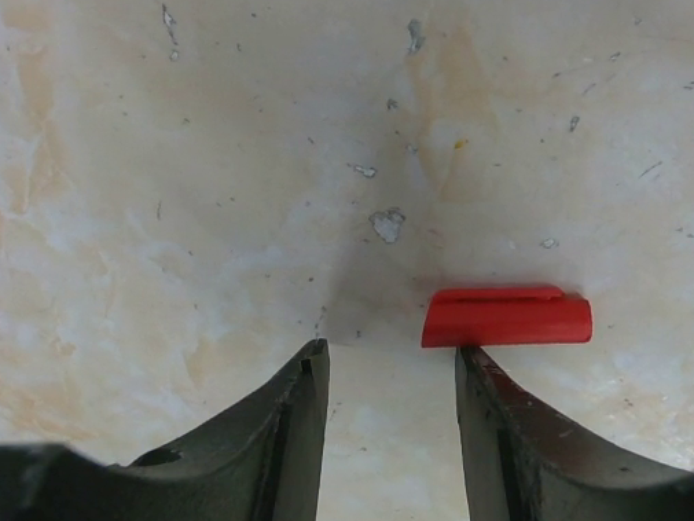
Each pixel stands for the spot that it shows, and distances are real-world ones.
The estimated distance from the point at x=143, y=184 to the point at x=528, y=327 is ten centimetres.
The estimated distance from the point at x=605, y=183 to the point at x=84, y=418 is nineteen centimetres.
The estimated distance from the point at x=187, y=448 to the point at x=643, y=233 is ten centimetres.
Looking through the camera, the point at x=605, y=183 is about eleven centimetres away.
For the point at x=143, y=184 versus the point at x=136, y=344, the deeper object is the point at x=136, y=344.
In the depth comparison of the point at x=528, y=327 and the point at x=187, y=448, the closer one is the point at x=187, y=448.
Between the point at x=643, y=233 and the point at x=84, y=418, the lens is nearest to the point at x=643, y=233.
